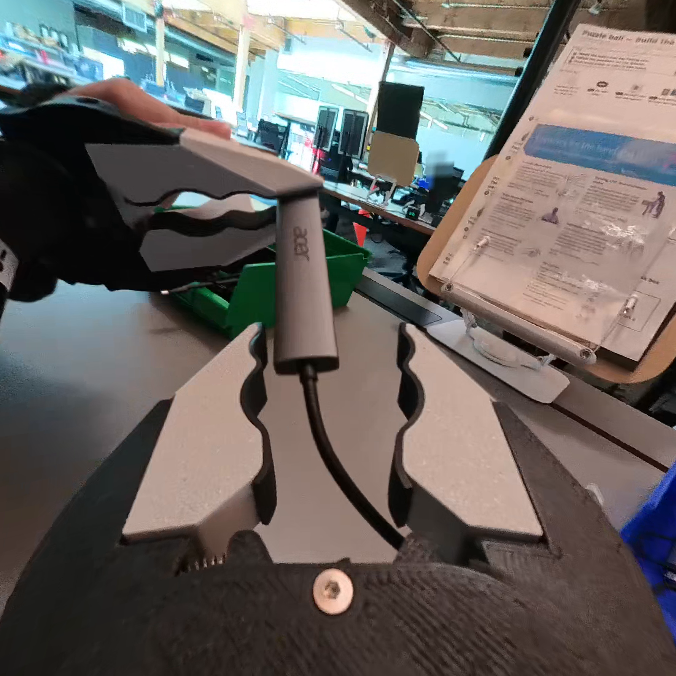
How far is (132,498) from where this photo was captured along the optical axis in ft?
0.210

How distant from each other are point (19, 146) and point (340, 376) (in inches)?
13.00

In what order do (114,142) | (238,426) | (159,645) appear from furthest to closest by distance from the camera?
(114,142), (238,426), (159,645)

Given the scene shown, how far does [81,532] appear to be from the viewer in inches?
2.28

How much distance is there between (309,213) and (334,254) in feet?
1.532

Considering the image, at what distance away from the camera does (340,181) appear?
14.700ft

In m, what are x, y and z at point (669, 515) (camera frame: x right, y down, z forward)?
(0.351, 0.188, 0.357)

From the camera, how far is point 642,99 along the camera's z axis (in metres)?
0.482

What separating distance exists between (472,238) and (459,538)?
0.532 meters

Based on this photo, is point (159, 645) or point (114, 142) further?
point (114, 142)

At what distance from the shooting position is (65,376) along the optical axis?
0.295 meters

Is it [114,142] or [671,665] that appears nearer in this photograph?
[671,665]

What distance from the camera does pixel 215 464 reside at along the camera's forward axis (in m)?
0.071

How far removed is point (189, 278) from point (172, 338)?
22.0cm

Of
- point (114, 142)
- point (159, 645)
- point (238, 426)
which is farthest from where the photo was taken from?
point (114, 142)

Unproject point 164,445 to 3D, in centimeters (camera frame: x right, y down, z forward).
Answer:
(-3.9, 2.4, 7.5)

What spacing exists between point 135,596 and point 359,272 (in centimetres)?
55.6

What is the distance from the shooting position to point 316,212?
0.163 meters

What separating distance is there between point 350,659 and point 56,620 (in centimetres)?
4.3

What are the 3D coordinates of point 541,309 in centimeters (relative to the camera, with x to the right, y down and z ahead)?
(27.1, -3.8, 46.2)

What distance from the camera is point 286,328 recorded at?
0.116 m

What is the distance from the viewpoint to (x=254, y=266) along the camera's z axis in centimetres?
36.9
